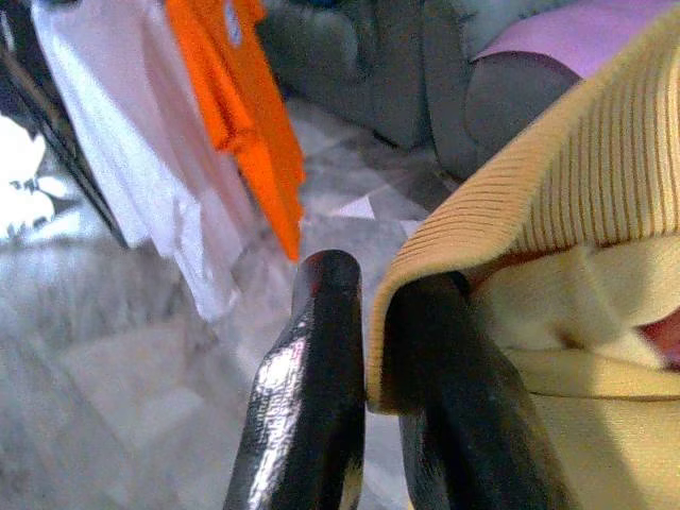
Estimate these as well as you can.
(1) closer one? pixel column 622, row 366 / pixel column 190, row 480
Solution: pixel column 622, row 366
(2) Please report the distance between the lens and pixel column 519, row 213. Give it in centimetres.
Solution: 6.6 cm
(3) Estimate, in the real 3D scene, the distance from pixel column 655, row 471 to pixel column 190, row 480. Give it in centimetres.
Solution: 90.8 cm
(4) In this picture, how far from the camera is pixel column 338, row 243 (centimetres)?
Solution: 114.0 cm
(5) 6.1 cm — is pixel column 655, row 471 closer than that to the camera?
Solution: nope
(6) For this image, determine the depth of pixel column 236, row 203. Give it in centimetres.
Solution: 91.2 cm
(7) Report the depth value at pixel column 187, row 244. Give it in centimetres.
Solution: 78.8 cm
